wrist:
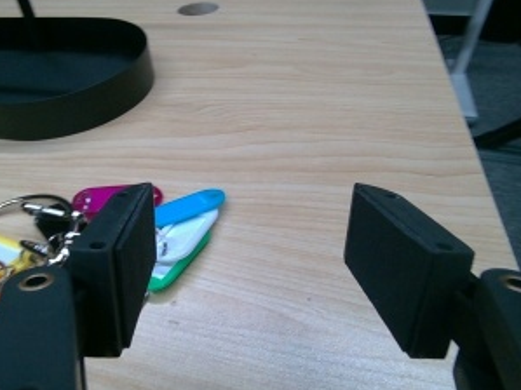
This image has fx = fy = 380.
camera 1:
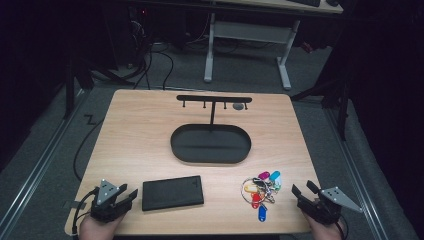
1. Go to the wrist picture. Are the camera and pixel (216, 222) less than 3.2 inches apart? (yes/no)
no
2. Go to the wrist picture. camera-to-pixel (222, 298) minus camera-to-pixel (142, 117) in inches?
-4.3 inches
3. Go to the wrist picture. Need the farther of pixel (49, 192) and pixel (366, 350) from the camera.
pixel (49, 192)
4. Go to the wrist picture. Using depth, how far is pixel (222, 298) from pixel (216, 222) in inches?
1.8 inches
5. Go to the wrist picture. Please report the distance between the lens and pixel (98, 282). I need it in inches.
2.7 inches
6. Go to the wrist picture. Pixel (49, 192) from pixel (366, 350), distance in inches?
7.4 inches
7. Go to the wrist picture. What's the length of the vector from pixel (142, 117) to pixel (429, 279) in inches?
9.5 inches
